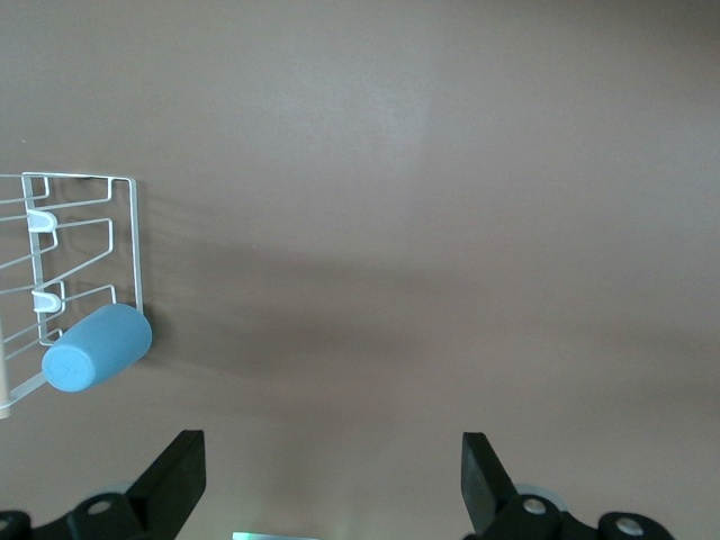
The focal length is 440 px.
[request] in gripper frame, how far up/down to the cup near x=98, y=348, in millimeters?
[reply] down: 41 millimeters
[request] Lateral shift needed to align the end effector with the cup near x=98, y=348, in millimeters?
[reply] left: 271 millimeters
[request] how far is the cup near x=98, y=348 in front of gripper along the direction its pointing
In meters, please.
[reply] 0.290 meters
